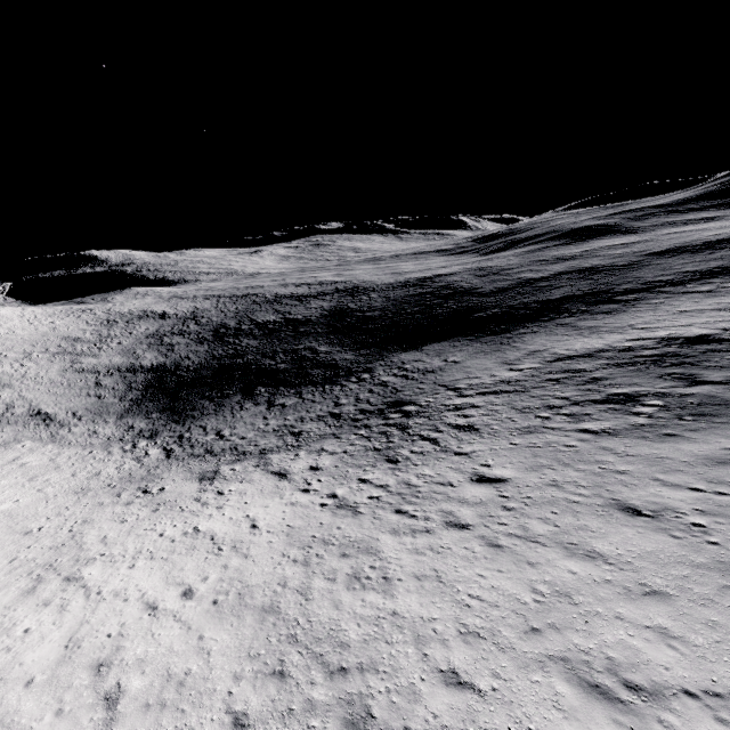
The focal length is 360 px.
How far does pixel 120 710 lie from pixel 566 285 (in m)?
53.2

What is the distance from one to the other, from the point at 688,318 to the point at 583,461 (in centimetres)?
2139

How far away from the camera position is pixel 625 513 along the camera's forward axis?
34.7ft

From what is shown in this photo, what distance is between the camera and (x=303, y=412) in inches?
1313

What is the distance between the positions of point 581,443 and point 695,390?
689 centimetres

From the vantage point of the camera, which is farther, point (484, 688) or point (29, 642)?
point (29, 642)

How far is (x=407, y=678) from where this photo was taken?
7.18 meters

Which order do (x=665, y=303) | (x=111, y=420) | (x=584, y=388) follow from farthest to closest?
(x=111, y=420) → (x=665, y=303) → (x=584, y=388)

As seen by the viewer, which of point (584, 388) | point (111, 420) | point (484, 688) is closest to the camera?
point (484, 688)

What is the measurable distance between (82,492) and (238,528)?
1794cm

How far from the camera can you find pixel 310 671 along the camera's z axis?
7.76m

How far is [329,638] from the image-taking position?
854cm

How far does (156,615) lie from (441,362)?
2966 cm

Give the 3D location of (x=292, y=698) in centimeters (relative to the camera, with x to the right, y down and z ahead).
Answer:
(-143, 660, 722)

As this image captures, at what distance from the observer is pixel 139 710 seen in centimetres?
751

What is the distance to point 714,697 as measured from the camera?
19.1 ft

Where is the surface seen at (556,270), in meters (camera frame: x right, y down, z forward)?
(29.69, -14.62, 56.72)

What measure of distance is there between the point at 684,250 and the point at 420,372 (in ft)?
138

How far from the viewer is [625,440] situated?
47.8ft

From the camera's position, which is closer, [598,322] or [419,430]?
[419,430]

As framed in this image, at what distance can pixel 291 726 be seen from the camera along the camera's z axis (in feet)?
21.9

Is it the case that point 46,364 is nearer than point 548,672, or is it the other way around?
point 548,672

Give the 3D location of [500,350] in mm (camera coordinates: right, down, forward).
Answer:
(12405, -1309, 33500)
